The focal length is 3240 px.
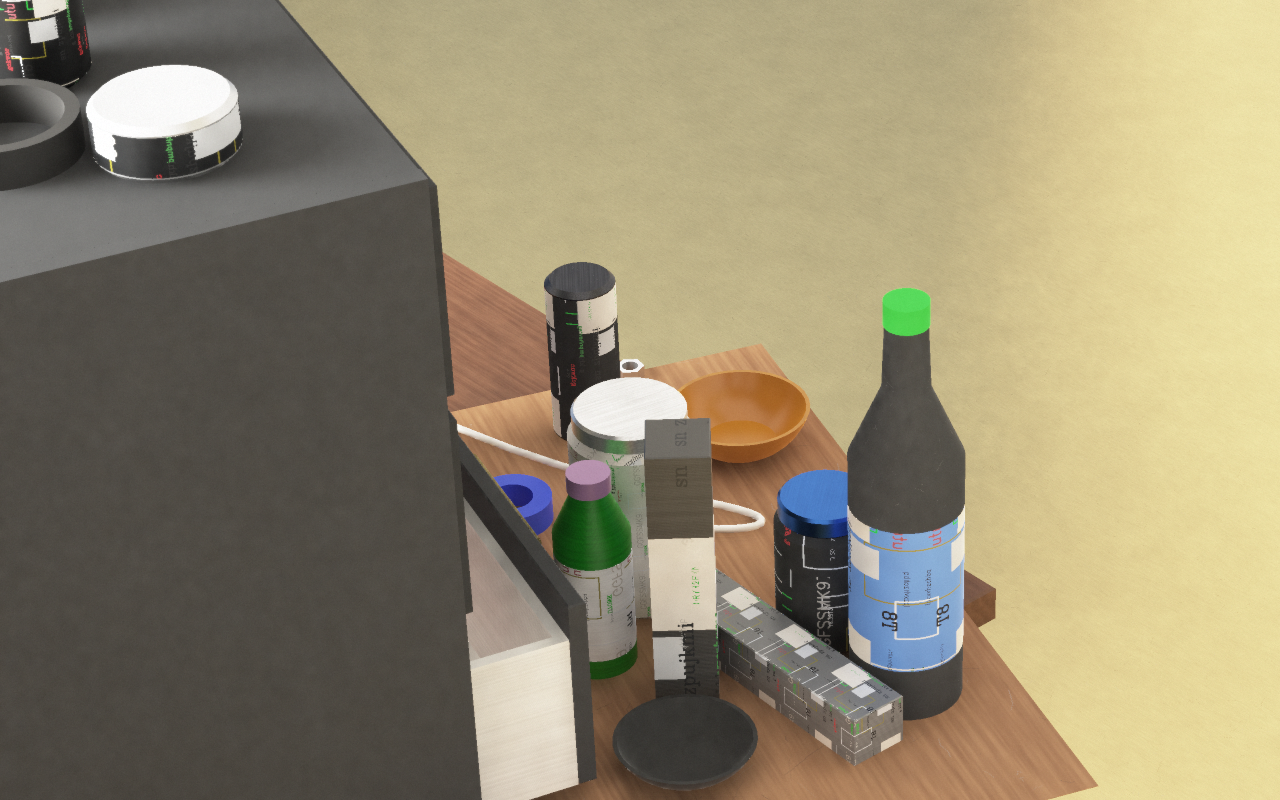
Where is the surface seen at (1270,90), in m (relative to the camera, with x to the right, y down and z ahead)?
(0.875, -0.429, 4.499)

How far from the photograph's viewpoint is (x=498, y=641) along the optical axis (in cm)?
215.0

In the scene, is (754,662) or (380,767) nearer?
(380,767)

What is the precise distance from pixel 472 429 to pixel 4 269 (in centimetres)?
78.3

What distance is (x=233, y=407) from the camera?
5.960 ft

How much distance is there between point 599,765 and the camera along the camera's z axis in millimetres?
2125

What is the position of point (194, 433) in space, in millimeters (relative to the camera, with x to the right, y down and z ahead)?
(-249, 19, 1814)

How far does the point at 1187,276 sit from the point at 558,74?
102.7 centimetres

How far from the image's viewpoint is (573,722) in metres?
2.061

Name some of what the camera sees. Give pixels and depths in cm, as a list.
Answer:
- bowl [685, 741]: 213.6 cm

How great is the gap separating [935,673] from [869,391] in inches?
69.05

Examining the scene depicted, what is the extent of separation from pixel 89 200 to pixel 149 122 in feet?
0.179

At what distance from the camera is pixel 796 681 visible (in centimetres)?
213.2

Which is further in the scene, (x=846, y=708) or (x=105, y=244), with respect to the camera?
(x=846, y=708)

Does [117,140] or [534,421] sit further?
[534,421]

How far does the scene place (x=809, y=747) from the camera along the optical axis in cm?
213.2

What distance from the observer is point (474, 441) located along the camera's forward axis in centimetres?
246.4

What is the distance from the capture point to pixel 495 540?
212.4cm
